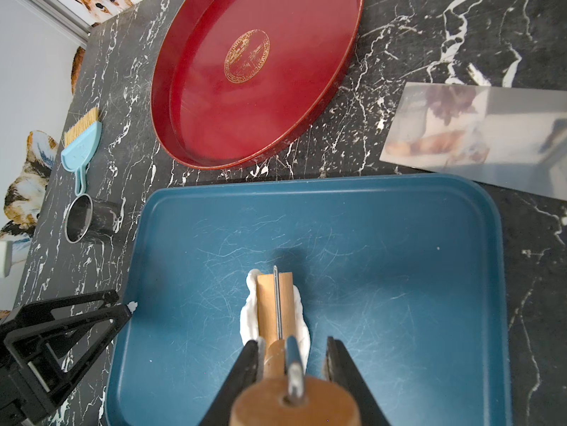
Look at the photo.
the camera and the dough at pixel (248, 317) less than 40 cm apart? Yes
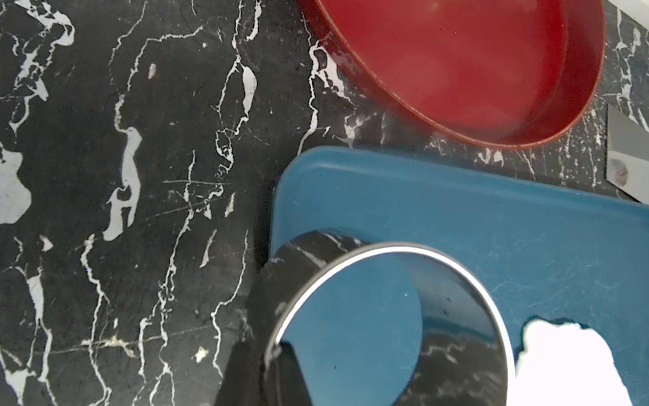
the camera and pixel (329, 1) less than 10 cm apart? No
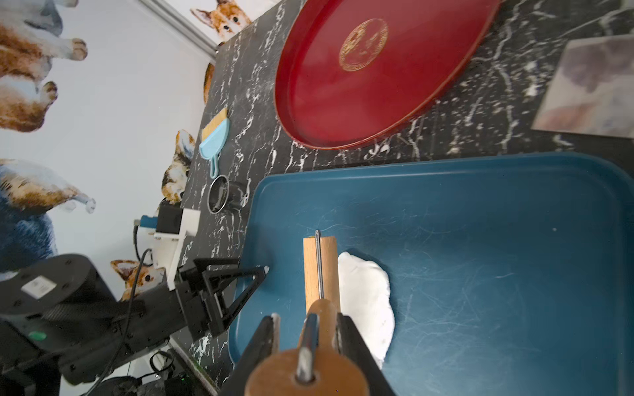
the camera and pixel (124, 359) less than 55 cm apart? Yes
